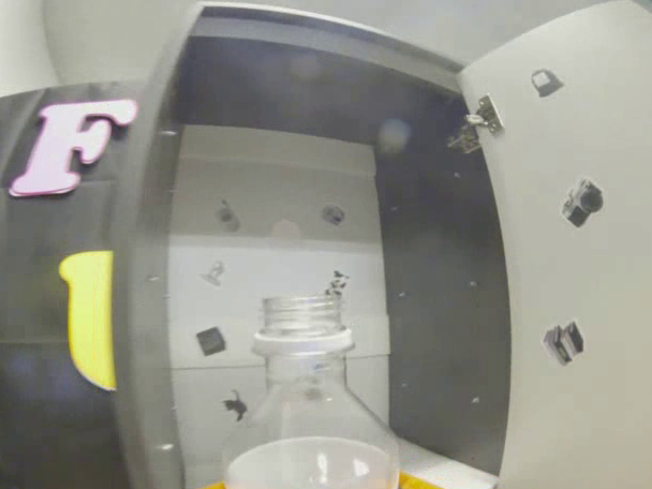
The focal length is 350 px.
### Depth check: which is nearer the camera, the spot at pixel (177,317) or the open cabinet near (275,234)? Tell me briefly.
Pretty sure it's the spot at pixel (177,317).

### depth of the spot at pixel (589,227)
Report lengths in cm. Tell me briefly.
Roughly 25.9 centimeters from the viewpoint.

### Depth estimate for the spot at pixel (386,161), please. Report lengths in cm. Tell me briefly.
Close to 65.3 centimeters.

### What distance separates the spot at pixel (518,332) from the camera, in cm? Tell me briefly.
32.9 centimeters.

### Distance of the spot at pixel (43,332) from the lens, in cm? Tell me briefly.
Roughly 49.8 centimeters from the viewpoint.

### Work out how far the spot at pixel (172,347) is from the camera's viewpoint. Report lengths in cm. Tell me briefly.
It's roughly 44.1 centimeters from the lens.

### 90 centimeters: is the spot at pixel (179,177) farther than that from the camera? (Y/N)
N

